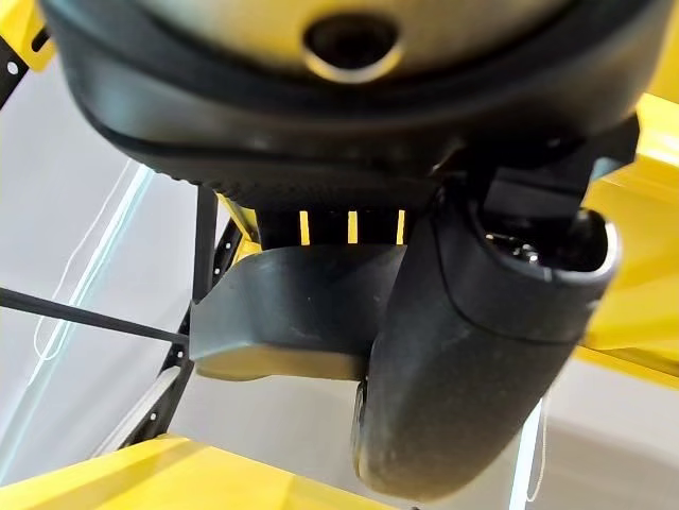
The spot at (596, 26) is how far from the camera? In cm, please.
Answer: Roughly 4.3 centimeters from the viewpoint.
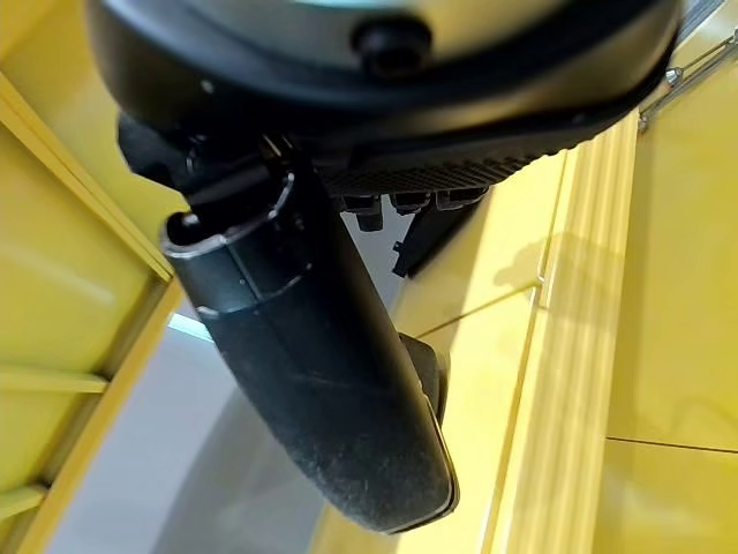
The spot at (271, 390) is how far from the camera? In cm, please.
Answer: Roughly 5.8 centimeters from the viewpoint.
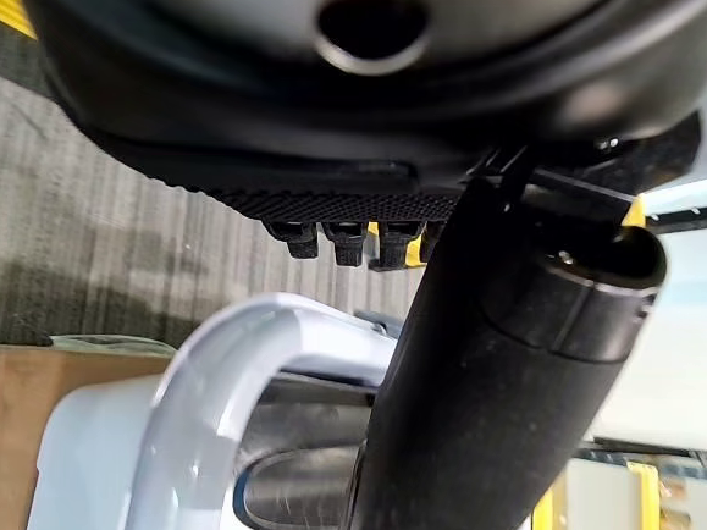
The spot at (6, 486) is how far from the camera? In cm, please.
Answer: Roughly 27.3 centimeters from the viewpoint.
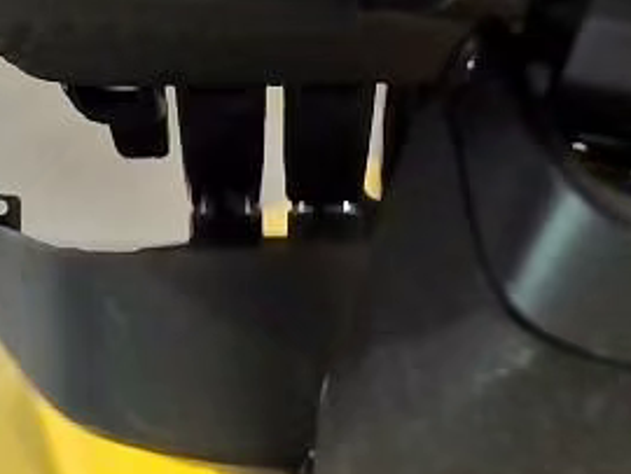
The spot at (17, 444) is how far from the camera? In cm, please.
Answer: Roughly 17.3 centimeters from the viewpoint.
